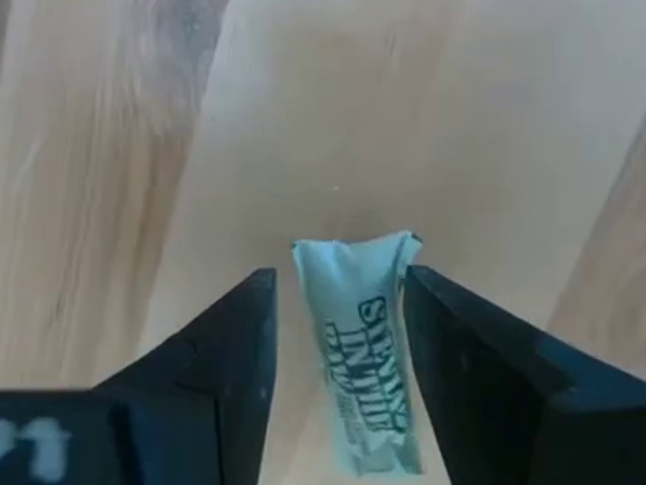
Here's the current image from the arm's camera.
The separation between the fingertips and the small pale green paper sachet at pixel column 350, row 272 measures 0.004 metres.
